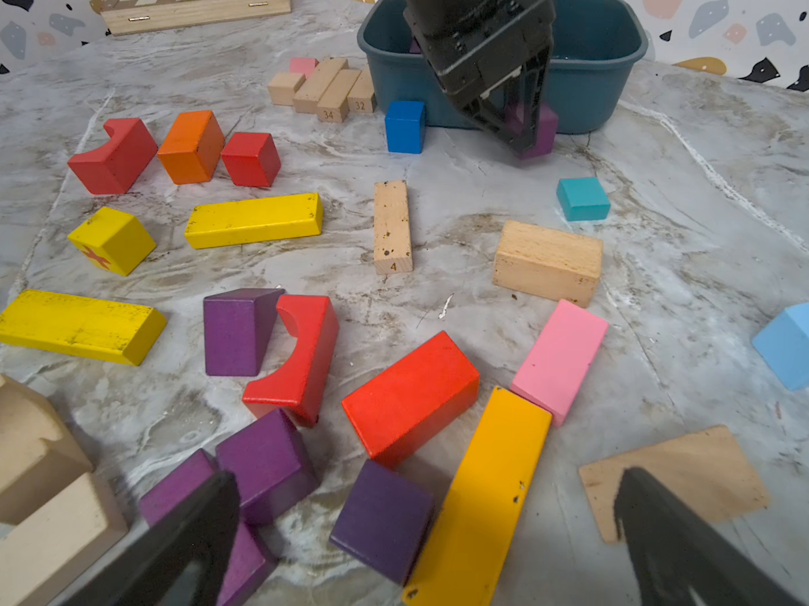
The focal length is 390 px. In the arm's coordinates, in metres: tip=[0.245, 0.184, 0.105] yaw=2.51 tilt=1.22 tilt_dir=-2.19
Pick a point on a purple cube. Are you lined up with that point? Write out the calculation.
Purple cube: pixel (378, 531)
Spot straight below the gripper: (440, 552)
Offset right in the picture ≈ -0.022 m
Offset up in the picture ≈ 0.003 m
Picture right, in the arm's axes = (cos(yaw), sin(yaw)) = (cos(2.51), sin(2.51)) = (-0.807, 0.590)
Picture up, in the arm's axes = (-sin(yaw), cos(yaw)) = (-0.590, -0.807)
Move = offset right × picture right + offset up × picture up = -0.022 × (-0.807, 0.590) + 0.003 × (-0.590, -0.807) = (0.016, -0.015) m
New position = tip + move = (0.245, 0.184) + (0.016, -0.015) = (0.261, 0.169) m
Distance to move = √(0.016² + (-0.015)²) = 0.022 m
Lined up (within 0.02 m)? 0.022 ≥ 0.02, so no
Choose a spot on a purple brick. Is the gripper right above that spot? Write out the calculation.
Purple brick: pixel (240, 313)
Spot straight below the gripper: (440, 552)
Offset right in the picture ≈ -0.108 m
Offset up in the picture ≈ 0.099 m
Picture right, in the arm's axes = (cos(yaw), sin(yaw)) = (cos(2.51), sin(2.51)) = (-0.807, 0.590)
Picture up, in the arm's axes = (-sin(yaw), cos(yaw)) = (-0.590, -0.807)
Move = offset right × picture right + offset up × picture up = -0.108 × (-0.807, 0.590) + 0.099 × (-0.590, -0.807) = (0.029, -0.144) m
New position = tip + move = (0.245, 0.184) + (0.029, -0.144) = (0.274, 0.040) m
Distance to move = √(0.029² + (-0.144)²) = 0.147 m
Lined up (within 0.02 m)? 0.147 ≥ 0.02, so no
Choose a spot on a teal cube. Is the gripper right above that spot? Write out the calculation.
Teal cube: pixel (582, 195)
Spot straight below the gripper: (440, 552)
Offset right in the picture ≈ 0.103 m
Offset up in the picture ≈ 0.198 m
Picture right, in the arm's axes = (cos(yaw), sin(yaw)) = (cos(2.51), sin(2.51)) = (-0.807, 0.590)
Picture up, in the arm's axes = (-sin(yaw), cos(yaw)) = (-0.590, -0.807)
Move = offset right × picture right + offset up × picture up = 0.103 × (-0.807, 0.590) + 0.198 × (-0.590, -0.807) = (-0.200, -0.099) m
New position = tip + move = (0.245, 0.184) + (-0.200, -0.099) = (0.045, 0.085) m
Distance to move = √((-0.200)² + (-0.099)²) = 0.223 m
Lined up (within 0.02 m)? 0.223 ≥ 0.02, so no
